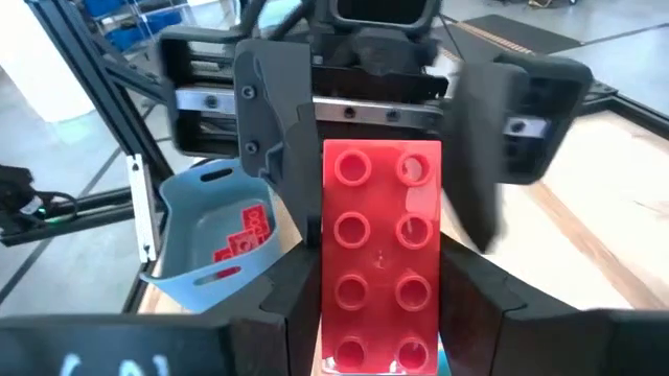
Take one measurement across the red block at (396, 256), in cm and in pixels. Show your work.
Actual size ≈ 3.1 cm
Edge pixels: (323, 256), (438, 257)
Apparent size = √((438 − 323)² + (257 − 256)²) = 115 px
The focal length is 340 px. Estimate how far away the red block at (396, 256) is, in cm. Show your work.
Distance = focal length × actual size / apparent size = 340 × 3.1 / 115 = 9.2 cm
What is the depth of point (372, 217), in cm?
9.0
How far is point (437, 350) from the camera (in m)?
0.089
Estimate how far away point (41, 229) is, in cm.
53.7
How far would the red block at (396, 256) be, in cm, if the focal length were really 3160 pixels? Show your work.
Distance = focal length × actual size / apparent size = 3160 × 3.1 / 115 = 85.2 cm
